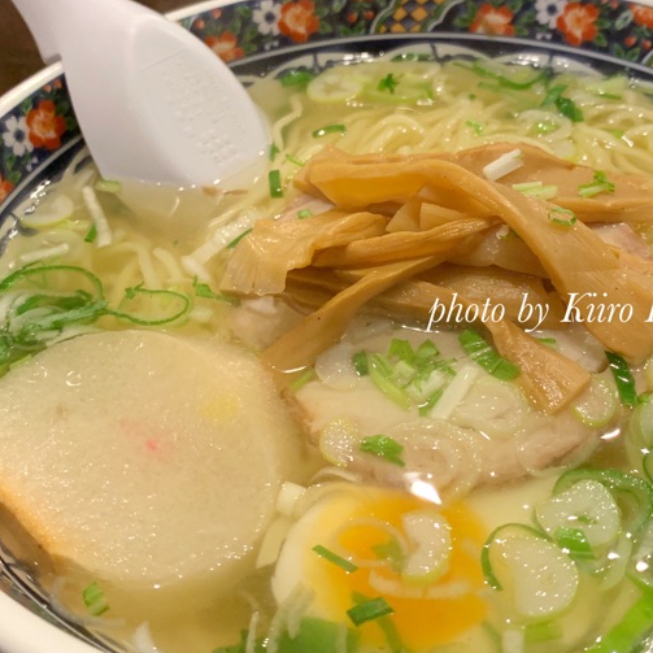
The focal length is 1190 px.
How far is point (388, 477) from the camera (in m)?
0.25
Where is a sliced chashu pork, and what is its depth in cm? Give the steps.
Pixel: (439, 436)
Endpoints: (299, 413), (595, 442)
Apparent size = sqrt((595 - 299)^2 + (442 - 413)^2) = 297 px
Physical size: about 6.5 cm
Depth = focal length * physical size / apparent size = 1190 * 6.5 / 297 = 26.0 cm
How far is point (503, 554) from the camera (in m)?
0.24
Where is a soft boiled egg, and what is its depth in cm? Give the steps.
Pixel: (387, 566)
Endpoints: (286, 538), (483, 592)
Apparent size = sqrt((483 - 286)^2 + (592 - 538)^2) = 204 px
Physical size: about 4.2 cm
Depth = focal length * physical size / apparent size = 1190 * 4.2 / 204 = 24.5 cm
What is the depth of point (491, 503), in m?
0.25
